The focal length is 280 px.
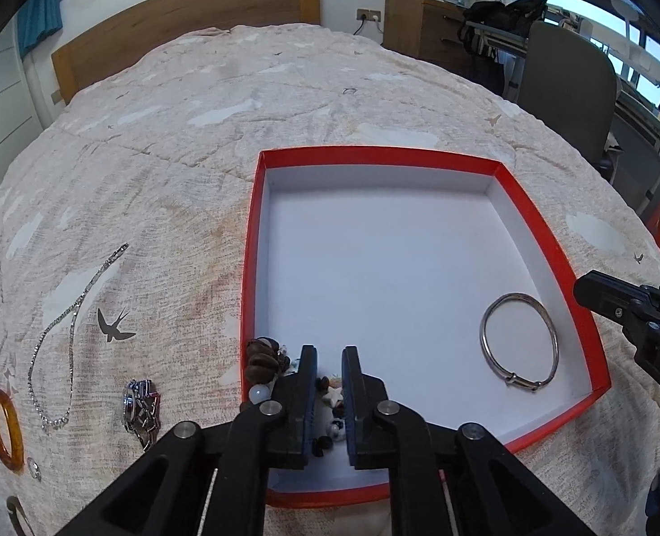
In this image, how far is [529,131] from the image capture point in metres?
0.34

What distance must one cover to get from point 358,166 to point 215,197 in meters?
0.12

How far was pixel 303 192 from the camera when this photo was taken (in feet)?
0.69

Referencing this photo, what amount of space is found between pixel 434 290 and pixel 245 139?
0.26 metres

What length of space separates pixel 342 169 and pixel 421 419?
6.95 inches

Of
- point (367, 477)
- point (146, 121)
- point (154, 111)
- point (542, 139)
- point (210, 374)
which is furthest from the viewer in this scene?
point (154, 111)

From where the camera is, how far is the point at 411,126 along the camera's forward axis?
308 mm

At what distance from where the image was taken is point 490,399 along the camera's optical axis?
125 millimetres

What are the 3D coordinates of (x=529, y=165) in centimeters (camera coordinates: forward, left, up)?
(27.7, -26.2, 13.9)

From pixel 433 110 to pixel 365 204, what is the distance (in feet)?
0.92

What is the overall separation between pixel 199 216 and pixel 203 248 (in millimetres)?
34

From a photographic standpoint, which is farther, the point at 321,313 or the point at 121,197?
the point at 121,197

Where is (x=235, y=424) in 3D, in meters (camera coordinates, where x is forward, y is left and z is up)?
(0.066, 0.027, -0.044)

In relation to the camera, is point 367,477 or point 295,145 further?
point 295,145

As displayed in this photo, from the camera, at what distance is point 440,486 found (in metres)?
0.04

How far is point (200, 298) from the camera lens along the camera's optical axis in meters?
0.15

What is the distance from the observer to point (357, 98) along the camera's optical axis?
38.7 centimetres

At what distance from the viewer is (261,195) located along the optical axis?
17.3cm

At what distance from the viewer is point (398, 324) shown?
5.95 inches

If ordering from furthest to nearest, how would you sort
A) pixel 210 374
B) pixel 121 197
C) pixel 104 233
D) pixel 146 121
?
pixel 146 121 → pixel 121 197 → pixel 104 233 → pixel 210 374

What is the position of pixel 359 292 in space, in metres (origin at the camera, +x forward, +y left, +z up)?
(0.163, -0.017, -0.014)

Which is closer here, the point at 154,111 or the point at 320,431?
the point at 320,431

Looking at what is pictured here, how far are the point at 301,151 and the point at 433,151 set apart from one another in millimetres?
103
